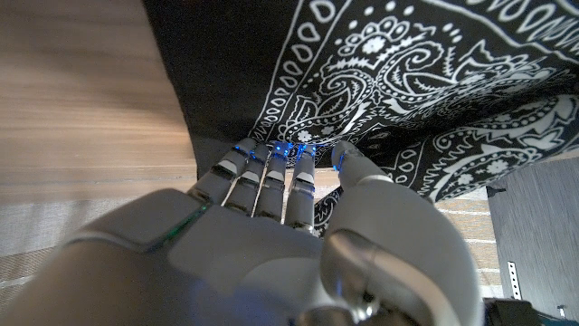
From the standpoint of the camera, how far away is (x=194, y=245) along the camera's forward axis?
0.193 feet

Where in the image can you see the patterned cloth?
[407,81]

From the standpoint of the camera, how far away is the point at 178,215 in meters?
0.065

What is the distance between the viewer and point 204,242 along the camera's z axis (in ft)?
0.197
